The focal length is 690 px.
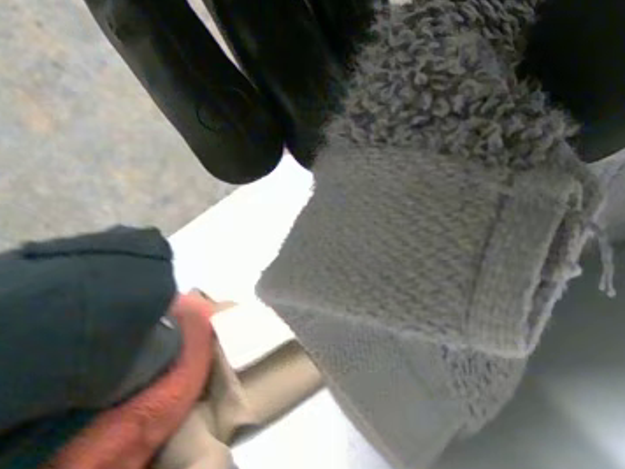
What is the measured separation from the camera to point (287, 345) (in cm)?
33.0

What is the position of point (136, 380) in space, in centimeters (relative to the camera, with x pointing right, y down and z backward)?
(-6.7, 5.6, -28.4)

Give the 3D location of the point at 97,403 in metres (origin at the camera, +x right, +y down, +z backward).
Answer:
(-0.077, 0.061, -0.267)

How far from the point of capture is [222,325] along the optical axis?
0.348m

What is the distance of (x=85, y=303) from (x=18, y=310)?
0.024 metres

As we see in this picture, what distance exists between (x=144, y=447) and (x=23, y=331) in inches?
3.36

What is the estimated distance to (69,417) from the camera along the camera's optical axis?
0.860ft

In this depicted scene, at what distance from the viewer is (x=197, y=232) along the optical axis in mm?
615

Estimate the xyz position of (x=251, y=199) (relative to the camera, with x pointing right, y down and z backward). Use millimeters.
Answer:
(-51, -32, -614)

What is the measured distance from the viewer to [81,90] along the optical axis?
0.587 meters

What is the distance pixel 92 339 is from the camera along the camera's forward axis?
0.813 feet

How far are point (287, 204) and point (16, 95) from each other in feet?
0.760

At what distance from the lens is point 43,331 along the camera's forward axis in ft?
0.765

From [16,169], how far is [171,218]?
13.0 cm

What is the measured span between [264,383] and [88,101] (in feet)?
1.191

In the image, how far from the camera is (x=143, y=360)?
284mm

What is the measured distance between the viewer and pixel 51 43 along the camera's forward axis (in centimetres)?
57.0
